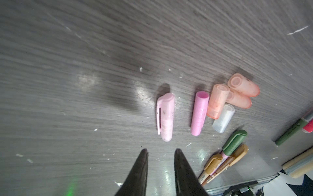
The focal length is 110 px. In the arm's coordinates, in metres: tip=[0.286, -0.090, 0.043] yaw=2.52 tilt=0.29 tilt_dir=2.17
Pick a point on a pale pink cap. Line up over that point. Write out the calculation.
Pale pink cap: pixel (165, 117)
Going straight down, the gripper lands at: (150, 124)
Error right in the picture ≈ 0.014 m
Error up in the picture ≈ 0.017 m
Picture right, in the arm's axes = (cos(yaw), sin(yaw)) = (cos(2.52), sin(2.52)) = (-0.813, 0.582)
Picture up, in the arm's axes = (-sin(yaw), cos(yaw)) = (-0.582, -0.813)
Move = error right × picture right + error up × picture up = 0.014 × (-0.813, 0.582) + 0.017 × (-0.582, -0.813) = (-0.021, -0.006) m
New position = tip + move = (0.286, -0.090) + (-0.021, -0.006) = (0.265, -0.096) m
Length of the move = √((-0.021)² + (-0.006)²) = 0.022 m
Lined up before the move (within 0.02 m)? 0.022 ≥ 0.02, so no
